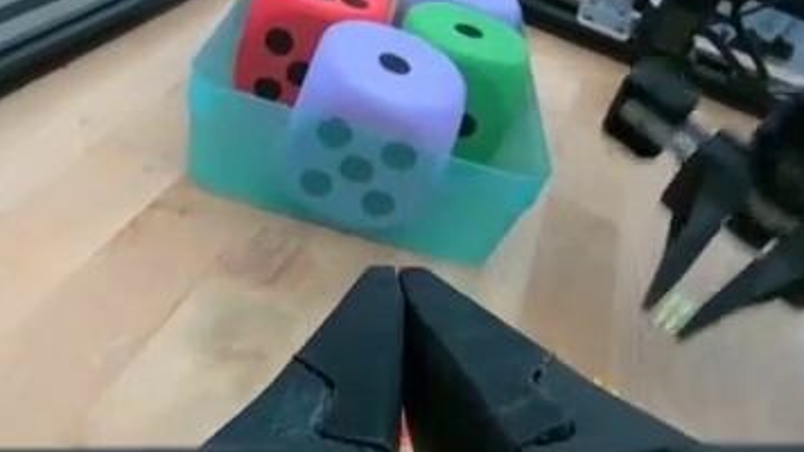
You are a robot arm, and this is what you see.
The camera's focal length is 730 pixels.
The true width of the purple-blue die at (380,98) is 74 millimeters.
Measured along its longest side, the purple-blue die at (380,98) is about 106 millimeters.
Between the purple-blue die at (380,98) and the green die at (482,44), the greater distance from the camera belongs to the green die.
